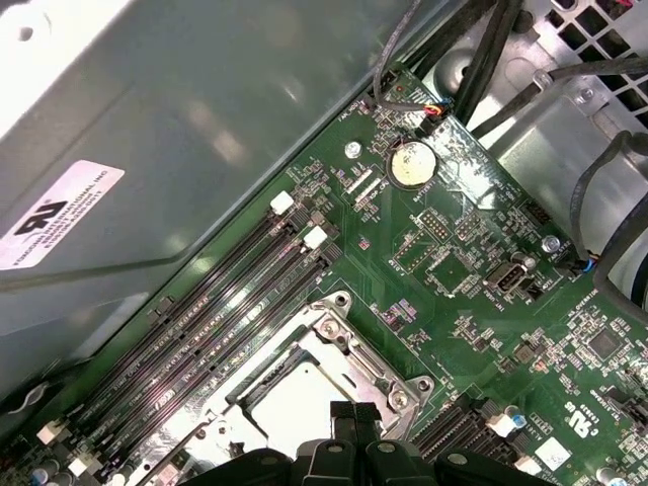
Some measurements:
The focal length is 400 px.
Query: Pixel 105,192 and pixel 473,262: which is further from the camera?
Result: pixel 473,262
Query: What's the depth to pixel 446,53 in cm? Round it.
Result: 20 centimetres
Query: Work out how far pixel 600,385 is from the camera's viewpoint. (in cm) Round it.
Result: 19 centimetres
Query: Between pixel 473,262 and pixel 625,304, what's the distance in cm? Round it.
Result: 7 centimetres
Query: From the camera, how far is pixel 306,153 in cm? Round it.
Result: 19 centimetres
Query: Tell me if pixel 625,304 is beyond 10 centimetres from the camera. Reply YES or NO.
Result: YES
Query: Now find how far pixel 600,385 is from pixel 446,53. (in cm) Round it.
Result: 18 centimetres
